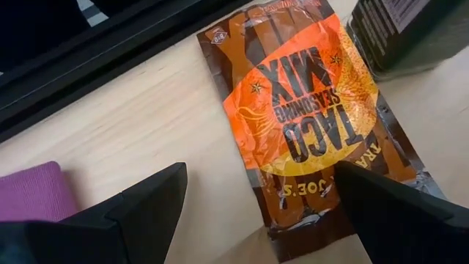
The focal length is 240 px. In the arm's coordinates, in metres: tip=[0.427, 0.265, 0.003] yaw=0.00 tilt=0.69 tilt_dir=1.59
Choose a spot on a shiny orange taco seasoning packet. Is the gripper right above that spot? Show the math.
Shiny orange taco seasoning packet: at (311, 118)
Spot straight below the gripper: (258, 175)
Gap right in the image ≈ 0.024 m
Gap up in the image ≈ 0.024 m
Image right, in the arm's axes = (cos(yaw), sin(yaw)) = (cos(0.00), sin(0.00)) = (1.000, 0.000)
Image up, in the arm's axes = (-sin(yaw), cos(yaw)) = (0.000, 1.000)
Move = gap right · image right + gap up · image up = 0.024 · (1.000, 0.000) + 0.024 · (0.000, 1.000) = (0.024, 0.024) m
Target = tip + move = (0.427, 0.265) + (0.024, 0.024) = (0.451, 0.289) m
Distance to move = √(0.024² + 0.024²) = 0.034 m
Lined up (within 0.02 m)? 0.034 ≥ 0.02, so no
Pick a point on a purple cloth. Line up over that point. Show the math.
Purple cloth: at (37, 197)
Spot straight below the gripper: (258, 175)
Gap right in the image ≈ -0.094 m
Gap up in the image ≈ -0.011 m
Image right, in the arm's axes = (cos(yaw), sin(yaw)) = (cos(0.00), sin(0.00)) = (1.000, 0.000)
Image up, in the arm's axes = (-sin(yaw), cos(yaw)) = (0.000, 1.000)
Move = gap right · image right + gap up · image up = -0.094 · (1.000, 0.000) + (-0.011) · (0.000, 1.000) = (-0.094, -0.011) m
Target = tip + move = (0.427, 0.265) + (-0.094, -0.011) = (0.333, 0.254) m
Distance to move = √((-0.094)² + (-0.011)²) = 0.095 m
Already lined up (within 0.02 m)? 0.095 ≥ 0.02, so no
